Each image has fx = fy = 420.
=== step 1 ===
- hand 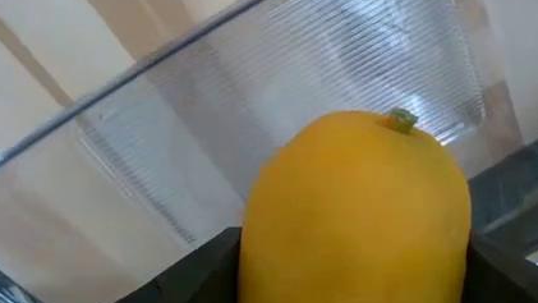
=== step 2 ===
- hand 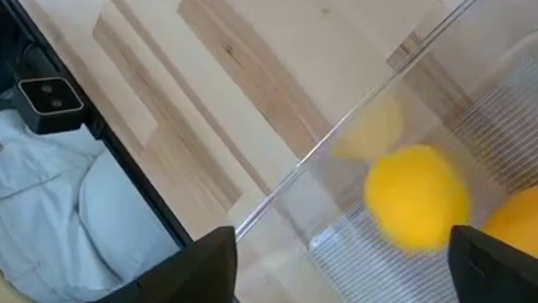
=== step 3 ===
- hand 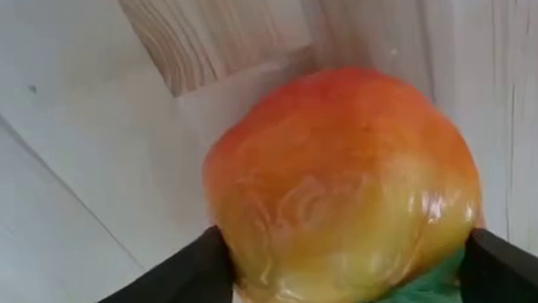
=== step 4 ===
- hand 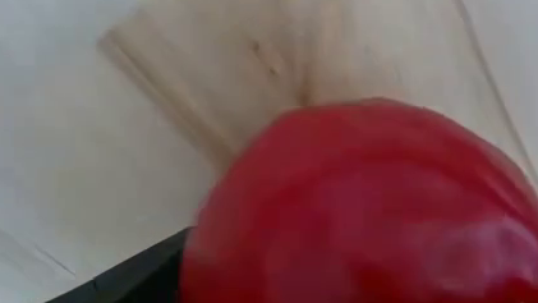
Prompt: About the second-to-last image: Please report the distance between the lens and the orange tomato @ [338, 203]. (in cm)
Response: 8.5 cm

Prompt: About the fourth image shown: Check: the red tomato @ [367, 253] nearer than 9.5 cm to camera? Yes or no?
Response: yes

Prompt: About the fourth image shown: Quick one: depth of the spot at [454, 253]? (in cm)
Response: 6.2 cm

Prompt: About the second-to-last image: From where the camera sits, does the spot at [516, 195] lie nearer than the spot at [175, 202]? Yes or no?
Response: no

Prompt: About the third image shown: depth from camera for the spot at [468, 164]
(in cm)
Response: 9.4 cm

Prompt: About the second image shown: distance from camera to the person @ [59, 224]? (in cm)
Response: 64.7 cm

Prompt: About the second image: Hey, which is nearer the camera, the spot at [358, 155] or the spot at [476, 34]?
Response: the spot at [476, 34]

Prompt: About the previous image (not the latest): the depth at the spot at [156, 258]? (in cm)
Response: 15.4 cm

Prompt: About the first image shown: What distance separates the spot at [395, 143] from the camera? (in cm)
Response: 8.6 cm

